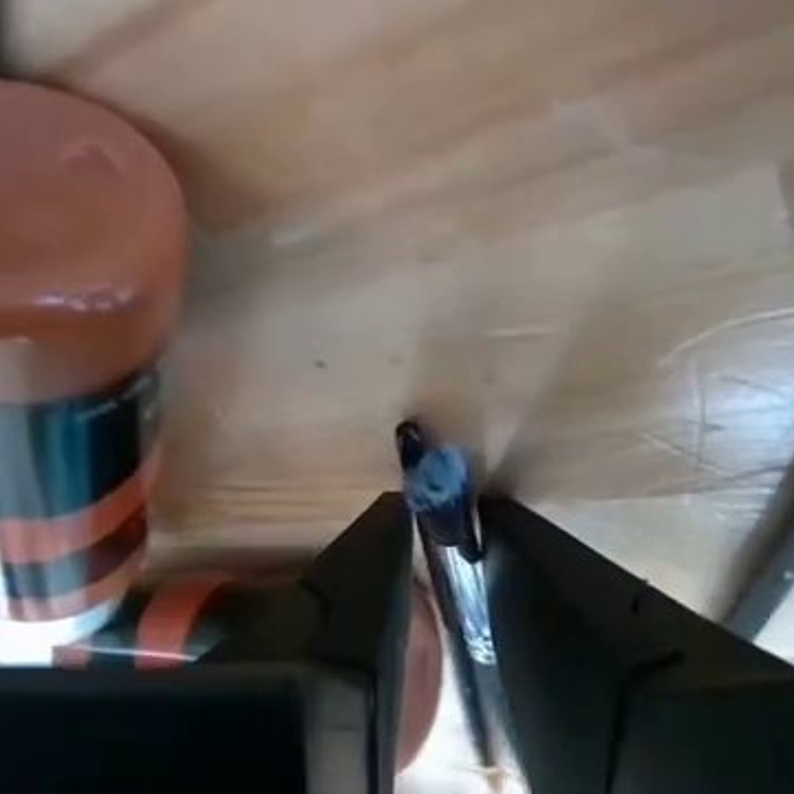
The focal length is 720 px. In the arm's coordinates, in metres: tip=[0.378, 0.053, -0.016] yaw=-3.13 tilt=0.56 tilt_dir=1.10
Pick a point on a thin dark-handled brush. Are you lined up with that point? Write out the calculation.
Thin dark-handled brush: at (444, 512)
Spot straight below the gripper: (450, 522)
Gap right in the image ≈ -0.001 m
Gap up in the image ≈ 0.005 m
Image right, in the arm's axes = (cos(yaw), sin(yaw)) = (cos(-3.13), sin(-3.13)) = (-1.000, -0.012)
Image up, in the arm's axes = (-sin(yaw), cos(yaw)) = (0.012, -1.000)
Move = gap right × image right + gap up × image up = -0.001 × (-1.000, -0.012) + 0.005 × (0.012, -1.000) = (0.001, -0.005) m
Target = tip + move = (0.378, 0.053) + (0.001, -0.005) = (0.379, 0.048) m
Length of the move = √(0.001² + (-0.005)²) = 0.005 m
Lined up (within 0.02 m)? 0.005 < 0.02, so yes
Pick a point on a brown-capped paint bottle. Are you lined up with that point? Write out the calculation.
Brown-capped paint bottle: at (7, 331)
Spot straight below the gripper: (450, 522)
Gap right in the image ≈ -0.036 m
Gap up in the image ≈ 0.053 m
Image right, in the arm's axes = (cos(yaw), sin(yaw)) = (cos(-3.13), sin(-3.13)) = (-1.000, -0.012)
Image up, in the arm's axes = (-sin(yaw), cos(yaw)) = (0.012, -1.000)
Move = gap right × image right + gap up × image up = -0.036 × (-1.000, -0.012) + 0.053 × (0.012, -1.000) = (0.037, -0.053) m
Target = tip + move = (0.378, 0.053) + (0.037, -0.053) = (0.415, 0.000) m
Length of the move = √(0.037² + (-0.053)²) = 0.065 m
Lined up (within 0.02 m)? 0.065 ≥ 0.02, so no
